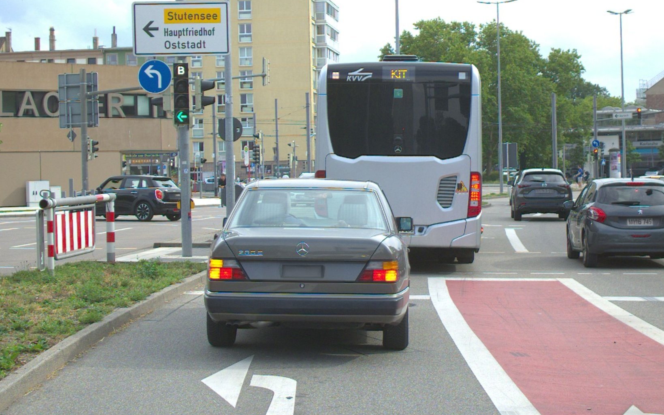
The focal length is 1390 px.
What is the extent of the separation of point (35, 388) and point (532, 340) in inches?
202

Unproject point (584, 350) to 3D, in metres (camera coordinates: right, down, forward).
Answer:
(2.18, 1.23, 12.03)

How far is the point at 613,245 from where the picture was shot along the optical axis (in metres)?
21.8

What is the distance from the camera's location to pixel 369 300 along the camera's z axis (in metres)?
10.5

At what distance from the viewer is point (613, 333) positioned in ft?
43.5

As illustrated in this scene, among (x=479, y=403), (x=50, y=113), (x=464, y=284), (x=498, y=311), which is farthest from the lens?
(x=50, y=113)

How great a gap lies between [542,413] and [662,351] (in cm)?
341

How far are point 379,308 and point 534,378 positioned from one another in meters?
1.25

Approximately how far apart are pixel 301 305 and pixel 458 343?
2.39 metres

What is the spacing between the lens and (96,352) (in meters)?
11.4

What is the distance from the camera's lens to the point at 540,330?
44.3ft

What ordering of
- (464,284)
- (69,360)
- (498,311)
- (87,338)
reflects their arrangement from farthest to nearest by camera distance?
(464,284)
(498,311)
(87,338)
(69,360)

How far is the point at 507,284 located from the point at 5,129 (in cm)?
4768

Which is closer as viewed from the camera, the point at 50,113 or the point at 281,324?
the point at 281,324

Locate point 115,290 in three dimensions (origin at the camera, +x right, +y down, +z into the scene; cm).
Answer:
(-244, 93, 1563)

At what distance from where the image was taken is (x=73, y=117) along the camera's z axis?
73775mm

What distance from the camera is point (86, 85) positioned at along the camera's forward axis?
60.8 meters

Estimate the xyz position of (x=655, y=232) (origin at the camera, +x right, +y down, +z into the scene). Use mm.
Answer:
(5034, 380, 21597)

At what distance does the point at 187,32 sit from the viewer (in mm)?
24424

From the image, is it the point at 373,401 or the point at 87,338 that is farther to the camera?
the point at 87,338

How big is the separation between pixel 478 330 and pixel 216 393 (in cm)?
457

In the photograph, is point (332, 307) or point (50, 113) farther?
point (50, 113)

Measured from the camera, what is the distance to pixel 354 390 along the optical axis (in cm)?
977
